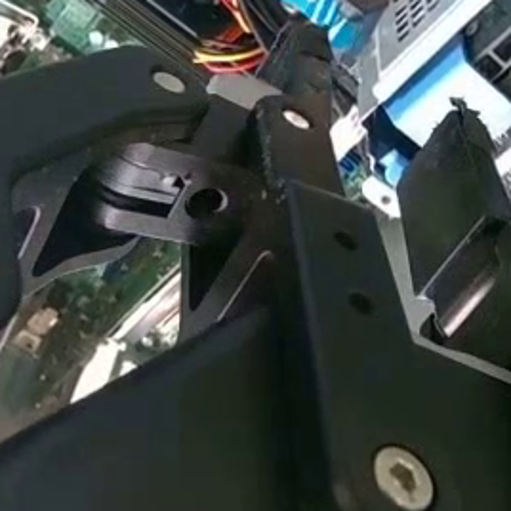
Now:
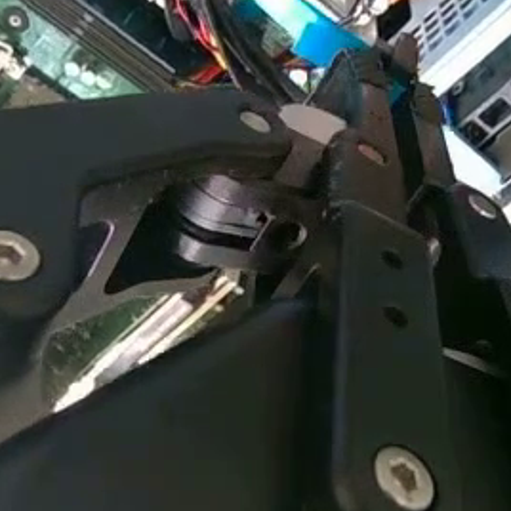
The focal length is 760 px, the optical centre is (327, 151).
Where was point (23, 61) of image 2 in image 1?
[49, 32]
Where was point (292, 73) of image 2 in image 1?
hidden
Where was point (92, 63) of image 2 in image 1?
[115, 32]
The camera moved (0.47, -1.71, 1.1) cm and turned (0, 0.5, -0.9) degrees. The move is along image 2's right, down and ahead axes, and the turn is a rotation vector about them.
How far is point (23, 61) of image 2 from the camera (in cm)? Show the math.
Match in image 1: (49, 32)
Lens distortion: small
With the camera's turn undone = (49, 32) rotated by (0, -0.5, 0.9) degrees = (43, 27)
Parallax in y = 27 - 61 = -34 px
Pixels from centre = 27 - 151 = -124 px
Depth = (focal length * move down - pixels from centre * move ahead) / parallax = (760 * (-1.71) - (-124) * 1.1) / (-34) = (-1299.6 - (-136.4)) / (-34) = -1163.2 / (-34) = 34.2 cm
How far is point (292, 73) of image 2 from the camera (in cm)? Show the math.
Match in image 1: hidden, so can't triangulate
Depth by eye ≈ 27.8 cm
